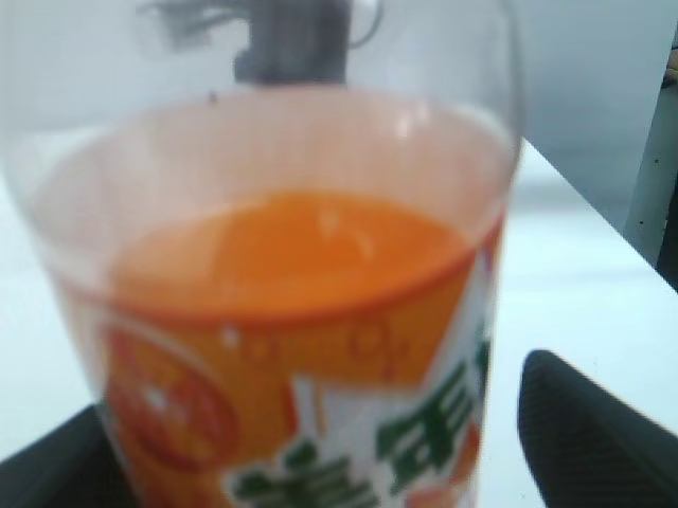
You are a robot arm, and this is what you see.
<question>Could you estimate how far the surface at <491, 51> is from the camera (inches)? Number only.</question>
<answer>21.7</answer>
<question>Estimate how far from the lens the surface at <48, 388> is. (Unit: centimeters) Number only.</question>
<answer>25.3</answer>
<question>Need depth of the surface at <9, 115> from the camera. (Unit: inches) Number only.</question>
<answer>22.4</answer>
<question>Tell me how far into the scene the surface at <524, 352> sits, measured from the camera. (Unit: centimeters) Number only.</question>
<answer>25.8</answer>
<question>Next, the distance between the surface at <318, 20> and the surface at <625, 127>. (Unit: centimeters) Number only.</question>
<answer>35.9</answer>
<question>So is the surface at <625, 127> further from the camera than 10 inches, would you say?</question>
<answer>yes</answer>
